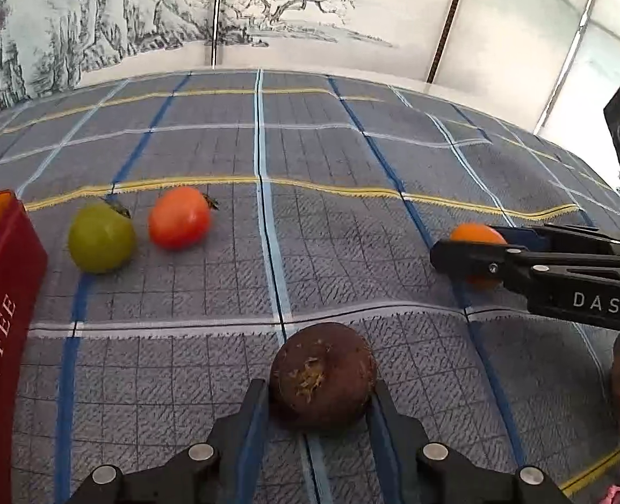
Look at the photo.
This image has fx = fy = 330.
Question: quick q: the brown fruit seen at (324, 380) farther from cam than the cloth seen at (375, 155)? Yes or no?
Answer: No

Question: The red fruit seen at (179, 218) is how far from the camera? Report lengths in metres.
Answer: 0.158 m

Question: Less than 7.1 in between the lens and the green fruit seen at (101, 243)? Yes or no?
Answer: Yes

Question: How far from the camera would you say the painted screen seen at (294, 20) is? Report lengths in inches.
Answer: 21.9 in

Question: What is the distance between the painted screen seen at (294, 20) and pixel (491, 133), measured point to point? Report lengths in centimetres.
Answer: 43.7 cm

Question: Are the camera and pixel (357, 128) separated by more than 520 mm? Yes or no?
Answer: No

